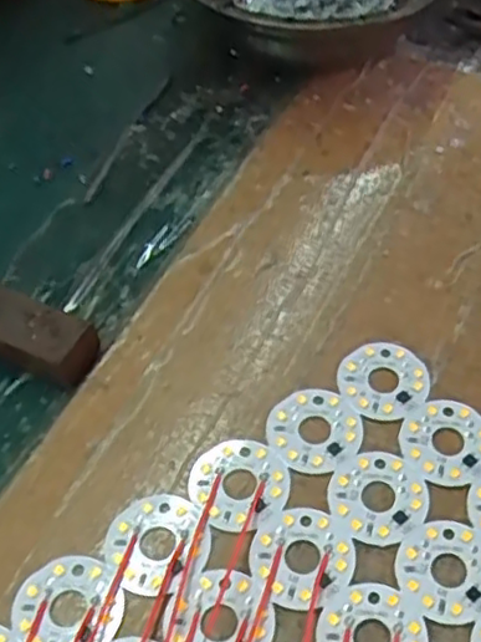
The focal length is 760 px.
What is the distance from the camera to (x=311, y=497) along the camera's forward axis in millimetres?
230

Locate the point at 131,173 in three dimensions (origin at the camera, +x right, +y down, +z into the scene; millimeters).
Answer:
(-45, -60, 328)

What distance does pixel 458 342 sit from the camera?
26.5 cm

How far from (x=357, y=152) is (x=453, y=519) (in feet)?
0.554

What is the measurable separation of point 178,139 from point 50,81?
0.071m

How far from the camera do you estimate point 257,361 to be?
0.263 metres

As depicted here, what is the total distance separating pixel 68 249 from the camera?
0.304m

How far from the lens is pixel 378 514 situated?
0.225m

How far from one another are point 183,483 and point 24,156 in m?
0.172

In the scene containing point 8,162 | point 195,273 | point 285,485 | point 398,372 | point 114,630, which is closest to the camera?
point 114,630

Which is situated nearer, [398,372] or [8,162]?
[398,372]

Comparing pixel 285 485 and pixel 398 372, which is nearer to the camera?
pixel 285 485

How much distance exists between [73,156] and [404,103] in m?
0.145

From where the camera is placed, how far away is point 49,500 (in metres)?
0.237

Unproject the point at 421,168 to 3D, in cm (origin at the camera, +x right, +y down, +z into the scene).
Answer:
(7.5, -6.3, 31.8)

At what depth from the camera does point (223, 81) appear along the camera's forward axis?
1.184 ft

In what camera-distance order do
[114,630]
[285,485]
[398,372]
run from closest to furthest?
[114,630] < [285,485] < [398,372]

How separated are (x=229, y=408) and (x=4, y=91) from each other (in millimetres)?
198

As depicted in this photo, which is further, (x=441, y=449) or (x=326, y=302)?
(x=326, y=302)

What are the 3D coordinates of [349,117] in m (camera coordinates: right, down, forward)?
(0.048, -0.087, 0.338)

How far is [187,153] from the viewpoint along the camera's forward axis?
0.334m

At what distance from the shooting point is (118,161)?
0.332 meters

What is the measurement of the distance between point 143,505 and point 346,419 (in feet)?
0.230
